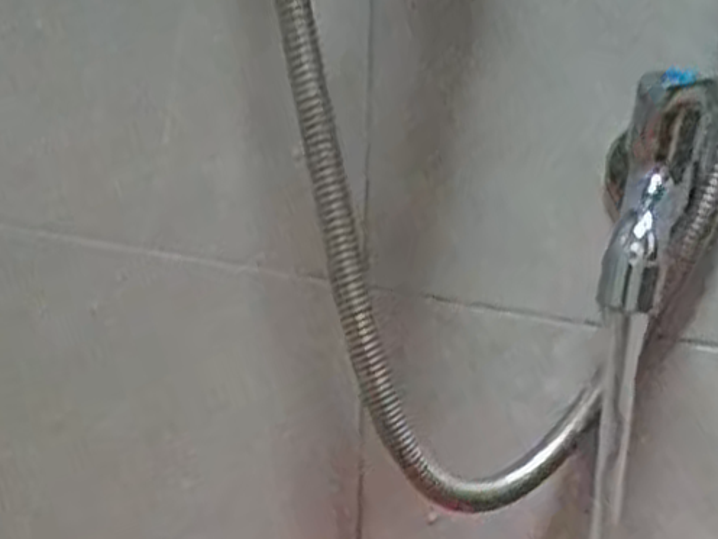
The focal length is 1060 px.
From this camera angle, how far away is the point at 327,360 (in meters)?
0.528

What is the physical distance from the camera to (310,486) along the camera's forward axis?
22.32 inches

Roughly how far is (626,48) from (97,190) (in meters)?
0.270

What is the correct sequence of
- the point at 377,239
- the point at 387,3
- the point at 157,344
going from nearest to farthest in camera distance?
the point at 387,3 → the point at 377,239 → the point at 157,344

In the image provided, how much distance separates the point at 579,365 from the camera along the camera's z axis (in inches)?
18.90

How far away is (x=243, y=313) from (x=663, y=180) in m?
0.234

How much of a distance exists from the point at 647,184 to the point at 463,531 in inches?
8.75

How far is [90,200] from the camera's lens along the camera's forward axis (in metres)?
0.548

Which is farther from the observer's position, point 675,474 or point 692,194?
point 675,474

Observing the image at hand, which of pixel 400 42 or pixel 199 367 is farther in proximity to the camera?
pixel 199 367

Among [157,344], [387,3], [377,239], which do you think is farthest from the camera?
[157,344]

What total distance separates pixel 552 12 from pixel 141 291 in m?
0.250

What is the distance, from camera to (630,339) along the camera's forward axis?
376 millimetres

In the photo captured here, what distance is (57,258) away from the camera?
1.874ft

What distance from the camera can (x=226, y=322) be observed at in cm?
55.2

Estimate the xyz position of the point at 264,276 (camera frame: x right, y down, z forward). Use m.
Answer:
(-0.046, 0.003, 0.518)

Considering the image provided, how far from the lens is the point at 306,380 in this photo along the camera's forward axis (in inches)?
21.45

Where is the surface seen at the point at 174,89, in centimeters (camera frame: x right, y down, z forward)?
(-8.5, -8.3, 48.4)

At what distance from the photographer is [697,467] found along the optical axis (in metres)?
0.474

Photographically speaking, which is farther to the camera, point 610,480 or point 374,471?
point 374,471

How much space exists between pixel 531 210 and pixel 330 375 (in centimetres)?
13.6

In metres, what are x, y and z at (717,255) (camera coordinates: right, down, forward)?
(0.145, -0.006, 0.439)

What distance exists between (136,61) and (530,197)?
177mm
